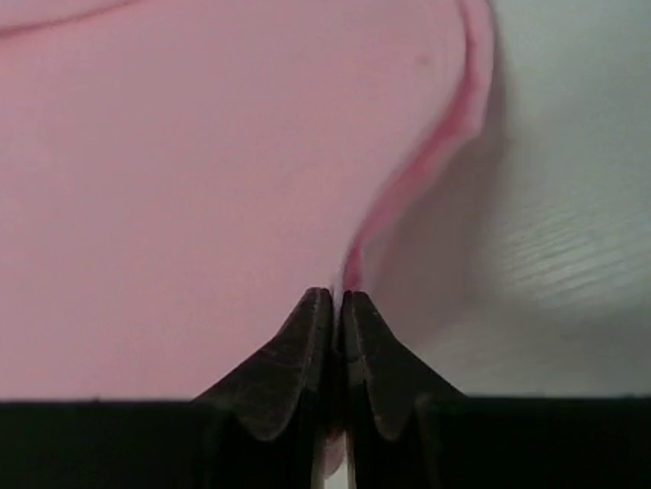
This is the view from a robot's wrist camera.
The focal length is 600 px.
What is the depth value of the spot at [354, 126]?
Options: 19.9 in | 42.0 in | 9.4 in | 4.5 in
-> 9.4 in
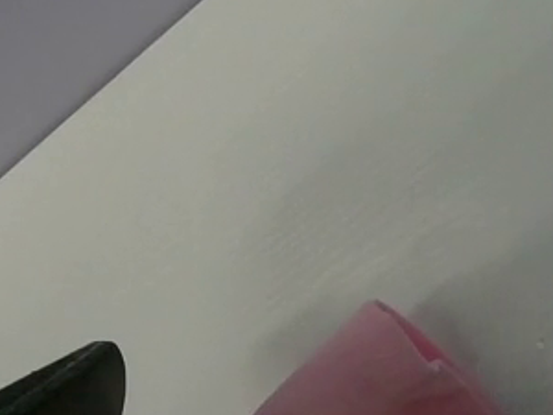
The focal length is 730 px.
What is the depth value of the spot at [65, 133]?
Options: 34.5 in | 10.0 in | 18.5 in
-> 10.0 in
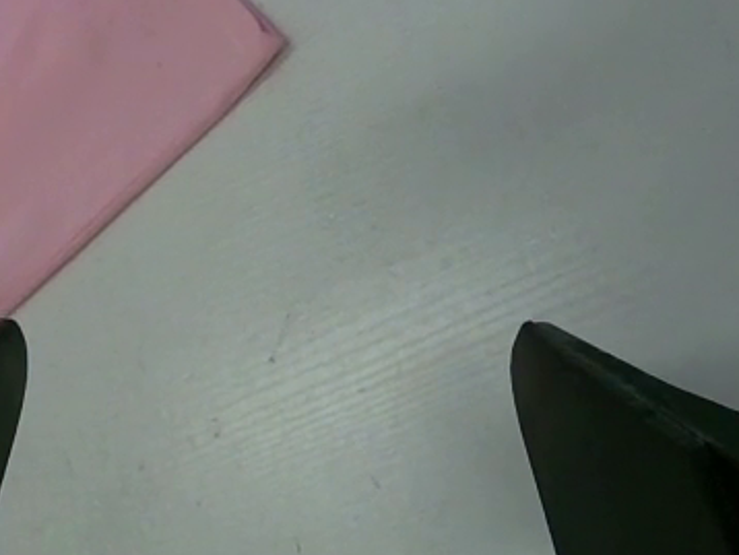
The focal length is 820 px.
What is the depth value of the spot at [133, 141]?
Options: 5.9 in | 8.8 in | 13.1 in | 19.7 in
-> 13.1 in
